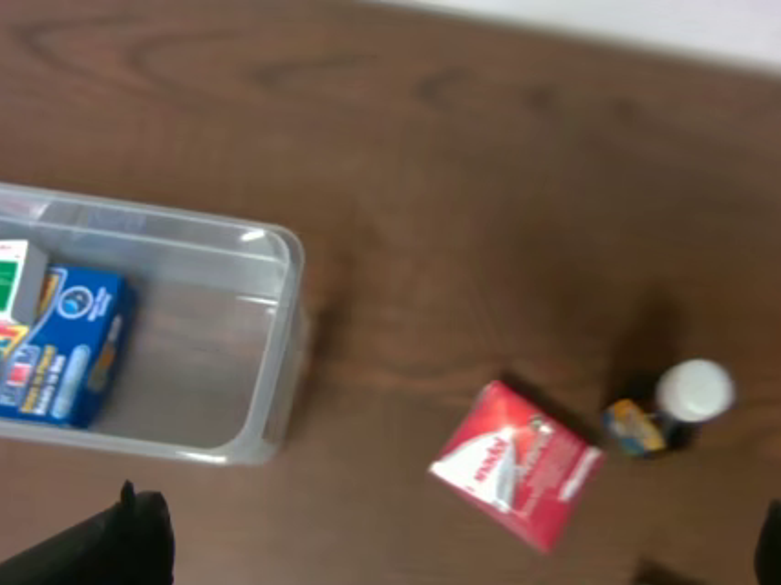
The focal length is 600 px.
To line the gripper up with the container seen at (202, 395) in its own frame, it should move 17 centimeters to the left and 13 centimeters down.
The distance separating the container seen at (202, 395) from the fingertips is 34 centimeters.
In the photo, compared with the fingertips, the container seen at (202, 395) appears higher.
